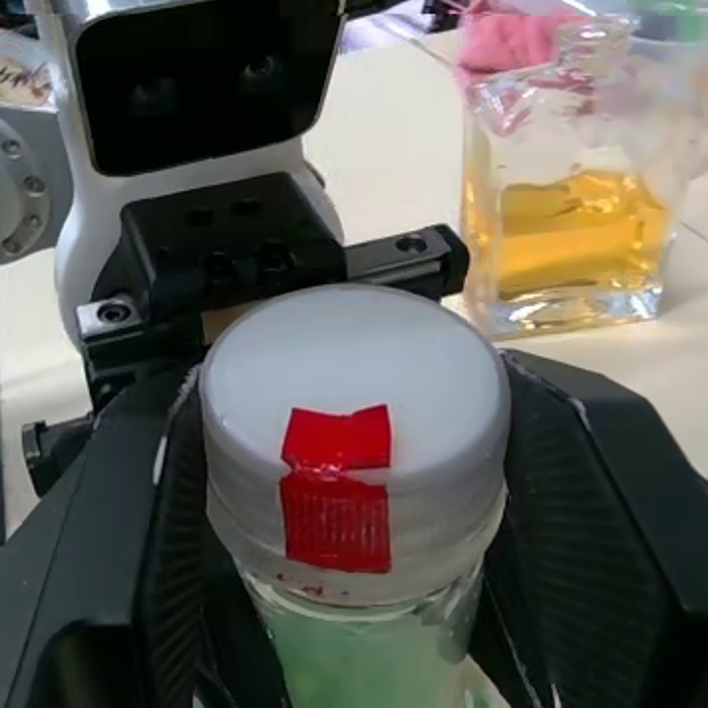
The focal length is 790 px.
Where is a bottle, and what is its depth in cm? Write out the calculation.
Location: (362, 577)
Endpoints: (230, 549), (487, 548)
Span in the image = sqrt((487 - 230)**2 + (549 - 548)**2) = 257 px
Real span ~ 3.1 cm
Distance from the camera = focal length * real span / span in the image = 790 * 3.1 / 257 = 9.5 cm
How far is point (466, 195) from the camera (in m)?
0.380
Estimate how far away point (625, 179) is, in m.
0.347
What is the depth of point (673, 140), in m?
0.338
